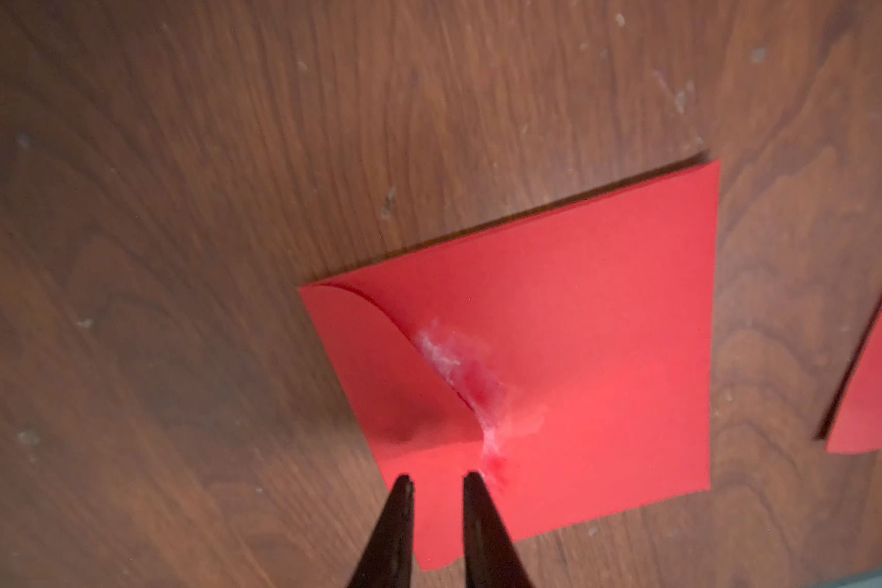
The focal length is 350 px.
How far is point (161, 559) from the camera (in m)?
0.125
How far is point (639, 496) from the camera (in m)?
0.127
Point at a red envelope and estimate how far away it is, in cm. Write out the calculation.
Location: (571, 344)
Edges: (363, 430), (711, 324)
Size in pixels = sqrt((711 - 363)^2 + (430 - 324)^2) = 364 px
True size ≈ 11.0 cm
Depth = focal length * true size / size in pixels = 350 * 11.0 / 364 = 10.6 cm
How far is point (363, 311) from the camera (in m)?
0.095
